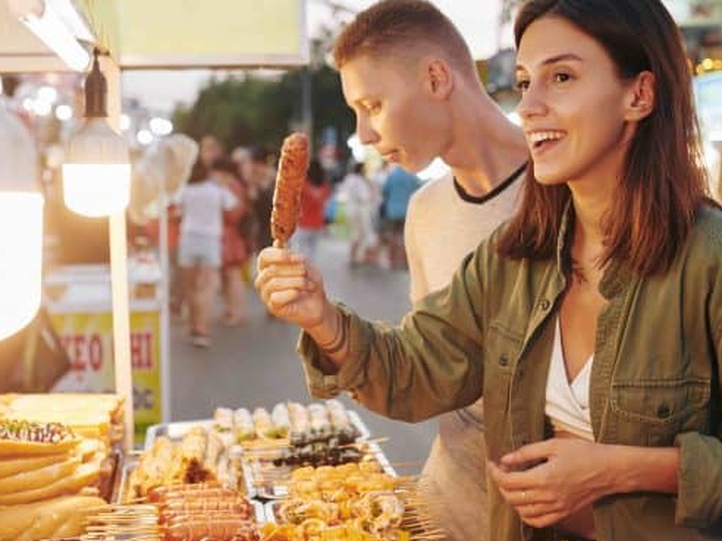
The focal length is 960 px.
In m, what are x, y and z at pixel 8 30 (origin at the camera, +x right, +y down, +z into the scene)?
(-1.47, -1.00, 3.99)

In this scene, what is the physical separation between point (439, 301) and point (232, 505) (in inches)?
40.5

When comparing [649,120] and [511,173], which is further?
[511,173]

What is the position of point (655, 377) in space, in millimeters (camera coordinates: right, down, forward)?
(698, 254, 2282)

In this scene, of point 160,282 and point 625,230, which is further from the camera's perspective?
point 160,282

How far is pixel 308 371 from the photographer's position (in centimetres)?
271

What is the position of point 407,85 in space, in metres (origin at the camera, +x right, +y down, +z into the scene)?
(0.17, -0.70, 3.64)

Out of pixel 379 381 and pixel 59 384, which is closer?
pixel 379 381

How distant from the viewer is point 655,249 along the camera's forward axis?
2.29m

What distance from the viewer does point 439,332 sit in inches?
111

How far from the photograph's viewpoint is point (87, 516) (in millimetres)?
3087

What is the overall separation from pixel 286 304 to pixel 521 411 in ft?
2.23

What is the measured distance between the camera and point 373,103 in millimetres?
3644

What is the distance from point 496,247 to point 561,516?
33.7 inches

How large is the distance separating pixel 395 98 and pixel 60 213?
29.6 feet

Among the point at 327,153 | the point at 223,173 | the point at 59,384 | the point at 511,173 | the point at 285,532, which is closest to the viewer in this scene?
the point at 285,532

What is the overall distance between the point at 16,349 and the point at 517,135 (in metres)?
5.36

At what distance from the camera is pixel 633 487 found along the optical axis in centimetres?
223

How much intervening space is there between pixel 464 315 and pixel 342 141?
211ft

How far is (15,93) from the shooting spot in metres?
16.6

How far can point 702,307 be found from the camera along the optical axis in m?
2.24

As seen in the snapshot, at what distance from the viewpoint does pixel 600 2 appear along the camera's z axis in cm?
233

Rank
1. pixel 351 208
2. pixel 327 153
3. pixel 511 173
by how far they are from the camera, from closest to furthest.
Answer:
pixel 511 173, pixel 351 208, pixel 327 153
